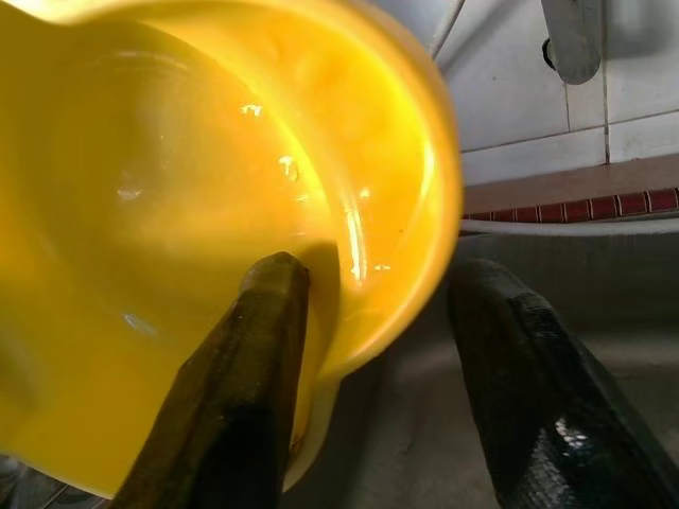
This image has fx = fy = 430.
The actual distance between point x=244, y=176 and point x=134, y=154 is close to 0.03 meters.
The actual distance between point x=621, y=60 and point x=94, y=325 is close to 0.42 meters.
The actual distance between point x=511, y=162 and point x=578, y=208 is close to 0.09 meters.
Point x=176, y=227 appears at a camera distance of 0.12 meters.
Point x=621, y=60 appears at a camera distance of 0.35 meters.
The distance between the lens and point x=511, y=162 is 0.42 meters.
